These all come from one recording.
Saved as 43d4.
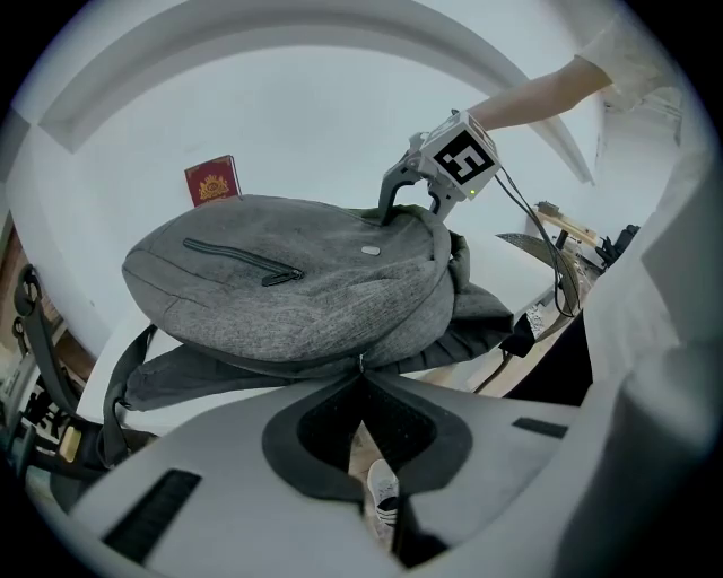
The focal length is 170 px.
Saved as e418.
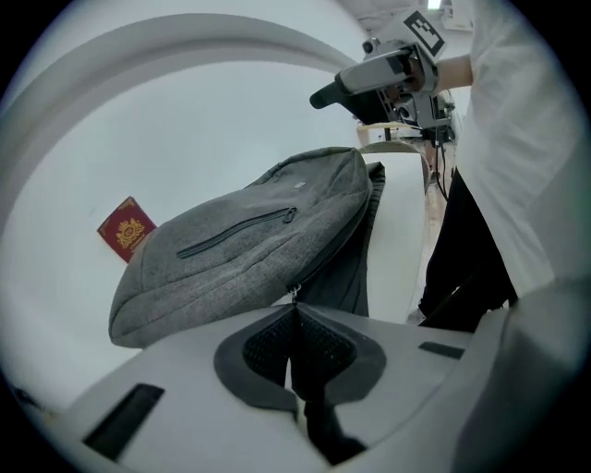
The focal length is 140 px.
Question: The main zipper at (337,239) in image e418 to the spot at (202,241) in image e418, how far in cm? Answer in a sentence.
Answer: The actual distance between the main zipper at (337,239) in image e418 and the spot at (202,241) in image e418 is close to 15.5 cm.

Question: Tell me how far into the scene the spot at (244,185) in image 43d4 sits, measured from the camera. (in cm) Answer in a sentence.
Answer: Measured from the camera, the spot at (244,185) in image 43d4 is 44.0 cm away.

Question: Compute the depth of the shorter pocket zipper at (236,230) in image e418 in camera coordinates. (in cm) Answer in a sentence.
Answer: From the lens, the shorter pocket zipper at (236,230) in image e418 is about 16.7 cm away.

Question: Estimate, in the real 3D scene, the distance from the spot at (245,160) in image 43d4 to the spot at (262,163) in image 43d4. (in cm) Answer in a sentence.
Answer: The spot at (245,160) in image 43d4 and the spot at (262,163) in image 43d4 are 5.5 cm apart.

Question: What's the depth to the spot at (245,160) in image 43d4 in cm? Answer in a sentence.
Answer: The estimated depth of the spot at (245,160) in image 43d4 from the camera is 39.7 cm.

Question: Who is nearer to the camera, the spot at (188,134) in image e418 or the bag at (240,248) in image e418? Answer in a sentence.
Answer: Comparing how far the spot at (188,134) in image e418 and the bag at (240,248) in image e418 are from the camera, the nearer is the bag at (240,248) in image e418.

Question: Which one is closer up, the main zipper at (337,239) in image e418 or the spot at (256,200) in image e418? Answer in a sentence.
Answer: Comparing the main zipper at (337,239) in image e418 and the spot at (256,200) in image e418, the smaller distance from the camera belongs to the main zipper at (337,239) in image e418.

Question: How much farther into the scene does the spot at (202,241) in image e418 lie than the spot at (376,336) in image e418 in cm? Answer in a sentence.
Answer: The difference in camera distance, the spot at (202,241) in image e418 minus the spot at (376,336) in image e418, is 10.2 cm.

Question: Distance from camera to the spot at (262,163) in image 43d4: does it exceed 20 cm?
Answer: Yes

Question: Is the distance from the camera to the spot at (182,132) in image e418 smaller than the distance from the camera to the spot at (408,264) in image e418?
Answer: No

